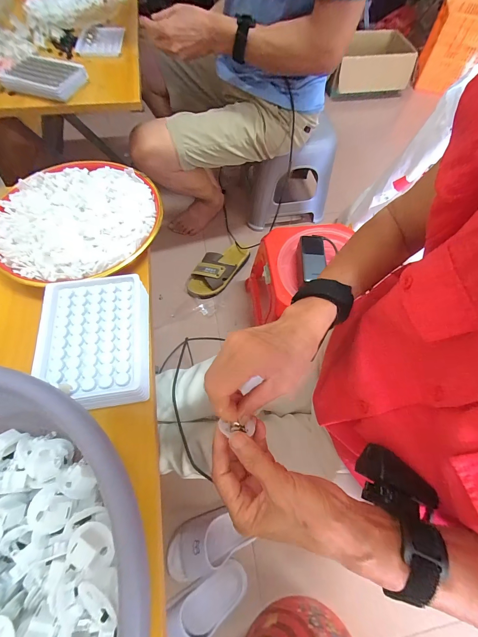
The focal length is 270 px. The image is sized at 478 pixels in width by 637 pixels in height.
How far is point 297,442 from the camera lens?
37.7 centimetres

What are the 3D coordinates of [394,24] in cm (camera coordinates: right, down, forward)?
(106.9, -202.1, 185.7)

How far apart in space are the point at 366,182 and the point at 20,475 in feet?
6.070

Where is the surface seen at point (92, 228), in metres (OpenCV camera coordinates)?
(-0.187, -0.115, 0.346)

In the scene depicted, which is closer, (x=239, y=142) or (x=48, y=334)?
(x=48, y=334)

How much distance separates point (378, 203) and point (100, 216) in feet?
2.202

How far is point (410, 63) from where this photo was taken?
1485 mm

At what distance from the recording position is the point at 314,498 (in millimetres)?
203

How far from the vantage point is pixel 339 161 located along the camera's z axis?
147.2cm

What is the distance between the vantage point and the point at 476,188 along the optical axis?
0.641 ft

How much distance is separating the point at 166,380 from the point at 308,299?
1.143 feet

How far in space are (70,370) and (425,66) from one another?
2167 millimetres

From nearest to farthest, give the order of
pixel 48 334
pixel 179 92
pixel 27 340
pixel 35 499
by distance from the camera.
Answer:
pixel 35 499 → pixel 48 334 → pixel 27 340 → pixel 179 92

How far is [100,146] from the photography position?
951 millimetres

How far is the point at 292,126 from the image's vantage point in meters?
0.695

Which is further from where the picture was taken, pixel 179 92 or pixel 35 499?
pixel 179 92

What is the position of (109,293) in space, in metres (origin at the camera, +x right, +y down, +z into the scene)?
(-0.143, -0.027, 0.298)

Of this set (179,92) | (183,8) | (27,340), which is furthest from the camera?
(179,92)

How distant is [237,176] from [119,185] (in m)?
0.924

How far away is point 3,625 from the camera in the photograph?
17.1 centimetres

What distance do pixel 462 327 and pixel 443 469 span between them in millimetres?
123

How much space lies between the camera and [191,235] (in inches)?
40.62
